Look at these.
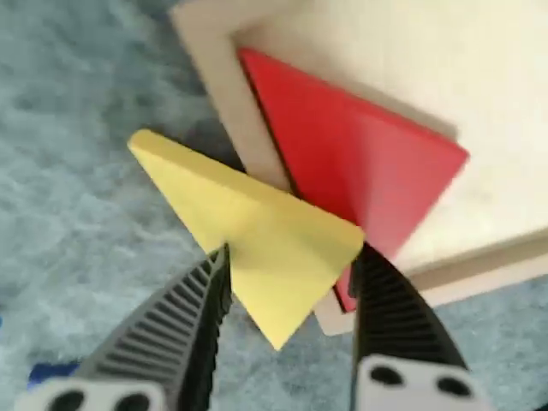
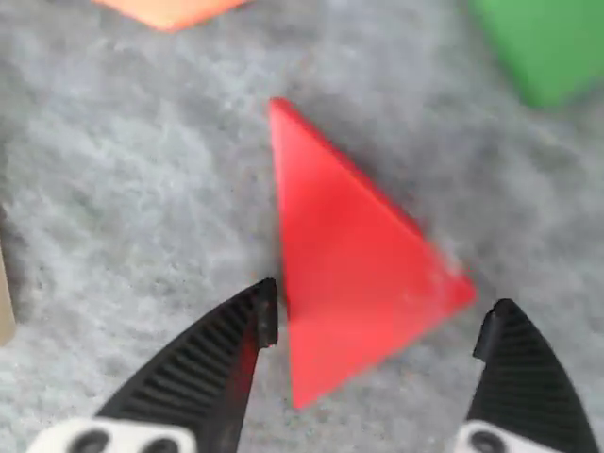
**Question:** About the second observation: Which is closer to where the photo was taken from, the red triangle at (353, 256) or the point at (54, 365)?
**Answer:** the red triangle at (353, 256)

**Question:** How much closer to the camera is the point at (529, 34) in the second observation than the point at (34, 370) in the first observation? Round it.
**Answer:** 7 centimetres

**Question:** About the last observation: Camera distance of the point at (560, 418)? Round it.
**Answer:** 8 centimetres

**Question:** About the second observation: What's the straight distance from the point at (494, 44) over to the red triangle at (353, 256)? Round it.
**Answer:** 5 centimetres

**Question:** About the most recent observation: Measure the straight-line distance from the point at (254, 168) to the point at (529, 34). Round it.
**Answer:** 6 centimetres

